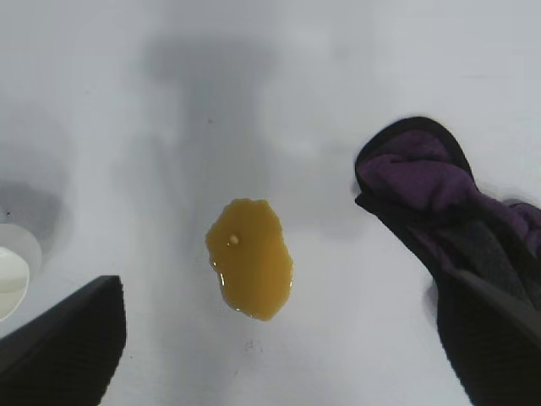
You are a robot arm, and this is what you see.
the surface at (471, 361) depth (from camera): 94 mm
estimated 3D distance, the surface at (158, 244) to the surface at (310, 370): 138 mm
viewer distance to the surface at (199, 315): 305 mm
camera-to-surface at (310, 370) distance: 277 mm
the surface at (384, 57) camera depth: 266 mm
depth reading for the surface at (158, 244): 318 mm
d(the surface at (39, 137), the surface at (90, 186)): 65 mm
